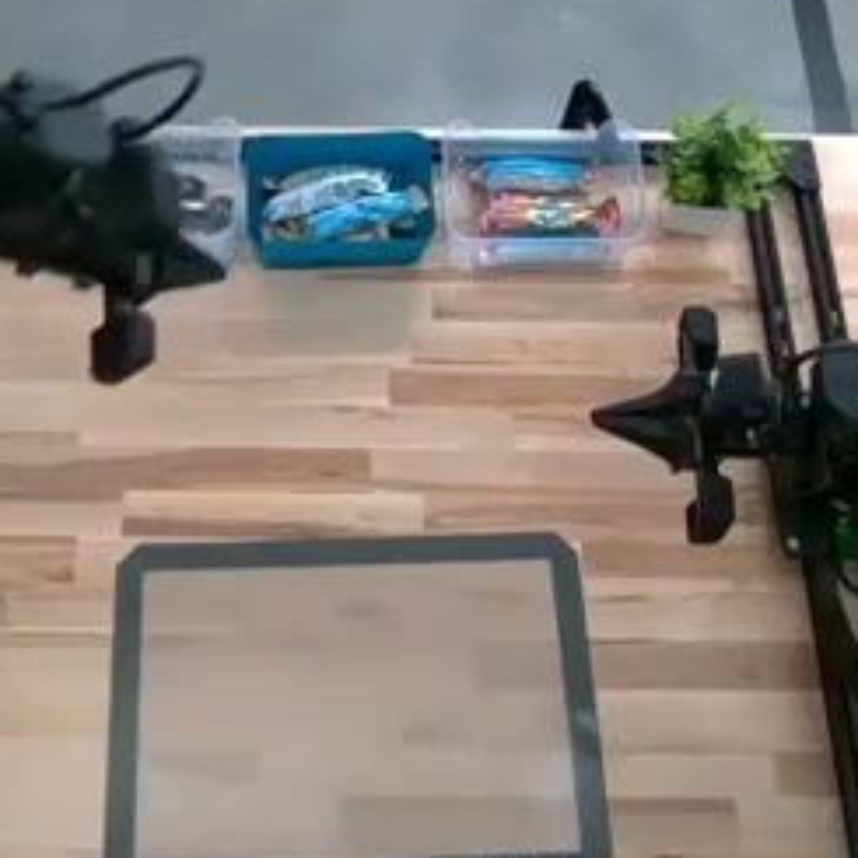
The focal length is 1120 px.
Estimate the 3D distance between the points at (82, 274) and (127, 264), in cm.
3.4
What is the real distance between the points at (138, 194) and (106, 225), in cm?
2.8
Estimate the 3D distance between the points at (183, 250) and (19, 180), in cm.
16.6
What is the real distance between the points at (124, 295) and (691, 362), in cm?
47.5
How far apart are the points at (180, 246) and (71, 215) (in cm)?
9.3
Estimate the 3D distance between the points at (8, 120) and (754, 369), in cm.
55.4
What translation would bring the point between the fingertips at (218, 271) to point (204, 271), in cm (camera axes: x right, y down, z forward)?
-0.8, 0.1, -2.0
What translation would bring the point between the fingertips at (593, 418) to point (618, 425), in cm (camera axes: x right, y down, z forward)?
1.6, 0.4, -1.4
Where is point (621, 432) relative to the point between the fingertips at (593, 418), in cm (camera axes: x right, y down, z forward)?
2.1, 1.1, -0.6
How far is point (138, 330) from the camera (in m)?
0.699
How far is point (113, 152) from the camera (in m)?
0.694
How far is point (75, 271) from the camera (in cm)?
71.5
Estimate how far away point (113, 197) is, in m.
0.686
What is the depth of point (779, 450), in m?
0.867
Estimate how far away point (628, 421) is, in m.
0.893
